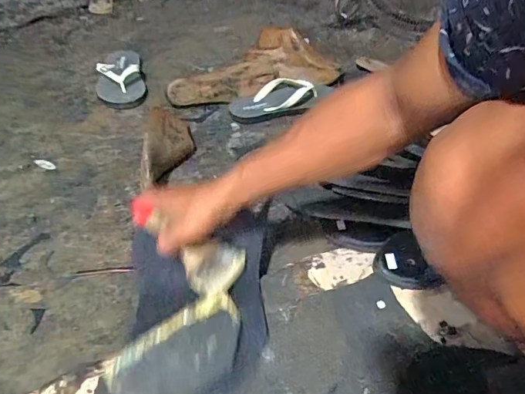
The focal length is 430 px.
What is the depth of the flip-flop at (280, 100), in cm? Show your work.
Edge pixels: (228, 110), (332, 87)
Actual size ≈ 24.1 cm
Apparent size = √((332 - 228)² + (110 - 87)²) = 107 px
Depth = focal length · actual size / apparent size = 430 · 24.1 / 107 = 96.9 cm
